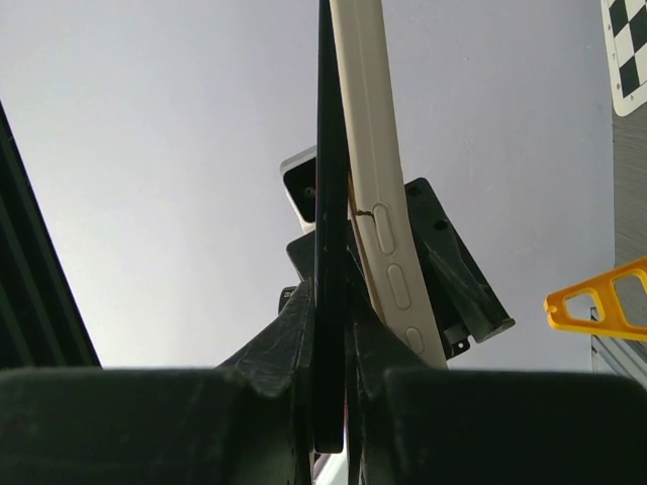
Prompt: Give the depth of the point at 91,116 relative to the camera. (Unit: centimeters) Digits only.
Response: 73.8

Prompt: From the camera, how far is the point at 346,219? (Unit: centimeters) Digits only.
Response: 10.2

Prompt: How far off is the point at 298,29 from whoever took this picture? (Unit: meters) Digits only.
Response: 0.648

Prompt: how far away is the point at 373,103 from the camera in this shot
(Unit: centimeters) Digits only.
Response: 9.7

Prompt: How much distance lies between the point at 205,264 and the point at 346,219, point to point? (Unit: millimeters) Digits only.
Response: 721

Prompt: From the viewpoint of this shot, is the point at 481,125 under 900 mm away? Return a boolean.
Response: true

